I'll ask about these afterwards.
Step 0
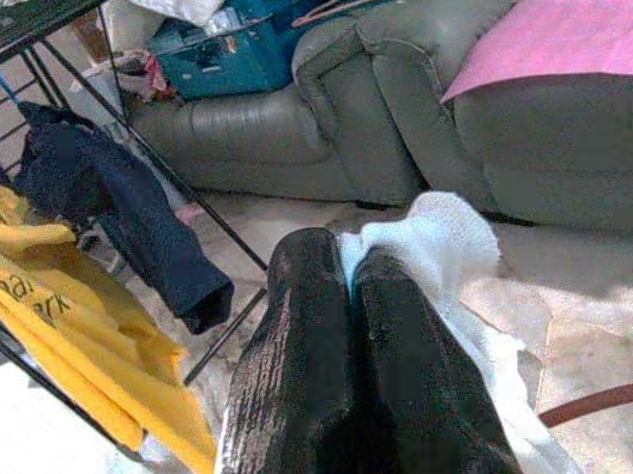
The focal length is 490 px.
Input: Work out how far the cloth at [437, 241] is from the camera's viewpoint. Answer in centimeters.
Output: 10.8
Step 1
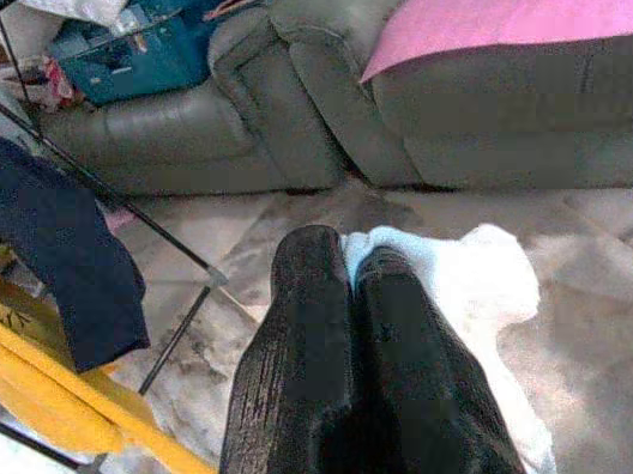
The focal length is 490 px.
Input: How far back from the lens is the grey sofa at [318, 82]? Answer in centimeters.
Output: 108.2
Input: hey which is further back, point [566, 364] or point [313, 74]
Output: point [313, 74]
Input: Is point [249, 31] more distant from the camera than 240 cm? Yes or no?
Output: No.
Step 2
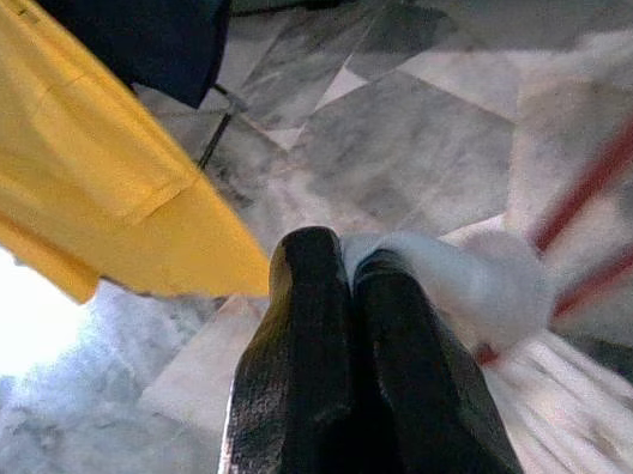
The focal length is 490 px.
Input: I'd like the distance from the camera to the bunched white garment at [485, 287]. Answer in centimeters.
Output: 10.2
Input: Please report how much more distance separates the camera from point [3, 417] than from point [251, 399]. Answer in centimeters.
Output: 114.1
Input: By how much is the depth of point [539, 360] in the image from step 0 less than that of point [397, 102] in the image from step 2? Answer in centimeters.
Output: 14.5
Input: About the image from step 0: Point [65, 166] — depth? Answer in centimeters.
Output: 57.9
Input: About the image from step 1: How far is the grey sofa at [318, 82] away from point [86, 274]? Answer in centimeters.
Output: 71.2
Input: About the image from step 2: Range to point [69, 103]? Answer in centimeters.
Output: 48.4
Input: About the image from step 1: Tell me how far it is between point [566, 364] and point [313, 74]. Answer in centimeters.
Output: 76.5
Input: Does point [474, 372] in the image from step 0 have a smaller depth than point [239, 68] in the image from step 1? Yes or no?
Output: Yes.
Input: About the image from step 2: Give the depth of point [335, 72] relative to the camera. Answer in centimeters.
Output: 117.0
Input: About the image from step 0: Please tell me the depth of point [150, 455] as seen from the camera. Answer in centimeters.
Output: 108.6
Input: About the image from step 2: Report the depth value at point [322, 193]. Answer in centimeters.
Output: 102.0
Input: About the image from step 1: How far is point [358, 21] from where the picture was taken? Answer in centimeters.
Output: 92.2
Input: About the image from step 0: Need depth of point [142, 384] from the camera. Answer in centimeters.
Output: 61.0
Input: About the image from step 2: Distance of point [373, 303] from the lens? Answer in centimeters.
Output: 7.1
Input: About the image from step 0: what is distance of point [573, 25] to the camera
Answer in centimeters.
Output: 83.2
